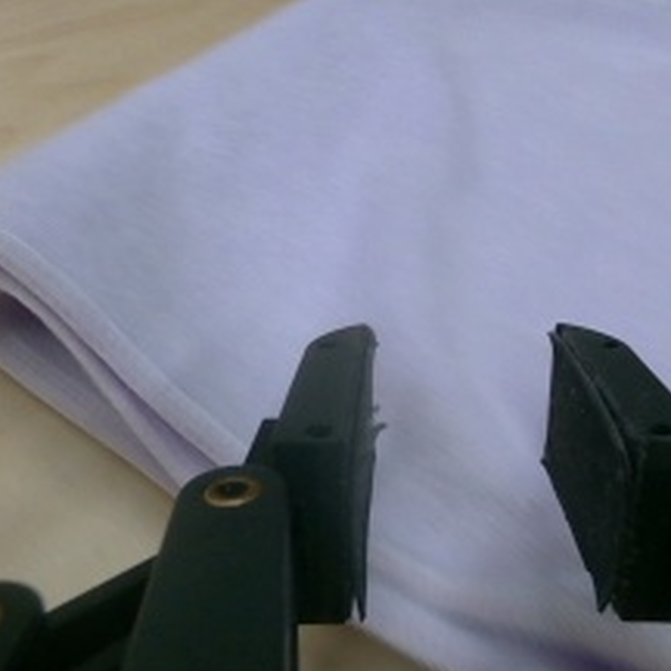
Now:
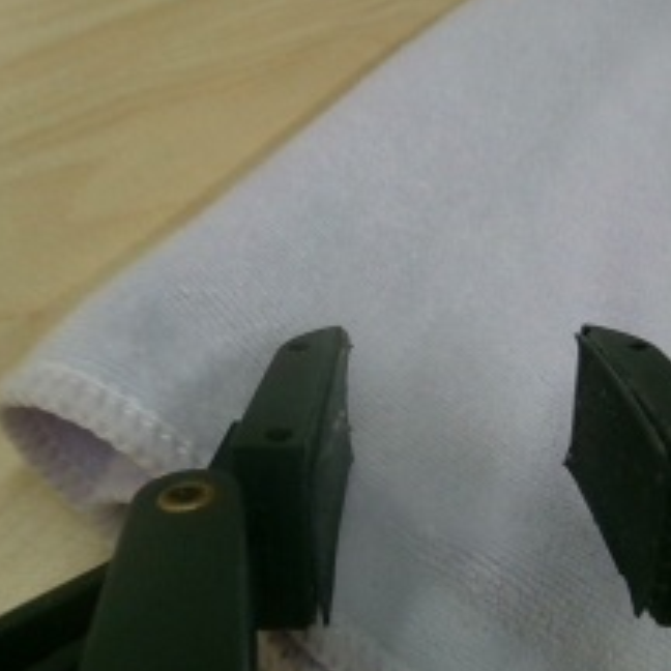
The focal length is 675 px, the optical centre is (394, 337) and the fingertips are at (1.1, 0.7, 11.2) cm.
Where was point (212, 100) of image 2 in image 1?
[133, 24]
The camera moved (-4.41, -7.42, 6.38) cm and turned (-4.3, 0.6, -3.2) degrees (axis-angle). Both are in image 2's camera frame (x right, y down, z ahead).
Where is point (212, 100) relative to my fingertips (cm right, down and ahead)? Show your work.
Same point in image 1: (133, 24)
Lens distortion: small
With the camera's turn undone = (133, 24) rotated by (4.3, -0.6, 3.2) degrees = (134, -57)
Shift in y = -57 − 100 = -157 px
Pixels from centre = -57 − 337 = -394 px
Depth = (focal length × move down − pixels from centre × move ahead) ÷ shift = (675 × (-7.42) − (-394) × 6.38) ÷ (-157) = (-5008.5 − (-2513.72)) ÷ (-157) = -2494.78 ÷ (-157) = 15.9 cm
Right of the camera = (x − centre x) × depth ÷ focal length = (212 − 394) × 15.9 ÷ 675 = -4.3 cm
Down from the camera = (y − centre y) × depth ÷ focal length = (100 − 337) × 15.9 ÷ 675 = -5.6 cm
From the fingertips = (right, down, depth) − fingertips = (-4.3, -5.6, 15.9) − (1.1, 0.7, 11.2) = (-5.4, -6.3, 4.7) cm
Between the fingers? no
